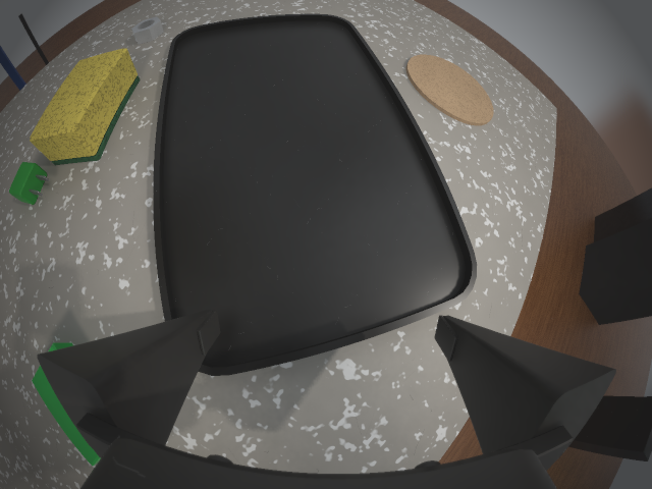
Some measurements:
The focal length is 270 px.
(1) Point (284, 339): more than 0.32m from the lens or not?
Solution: No.
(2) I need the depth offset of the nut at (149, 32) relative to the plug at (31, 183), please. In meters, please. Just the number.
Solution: 0.063
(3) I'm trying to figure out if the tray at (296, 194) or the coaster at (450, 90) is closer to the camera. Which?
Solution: tray
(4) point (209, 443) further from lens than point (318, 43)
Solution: No.
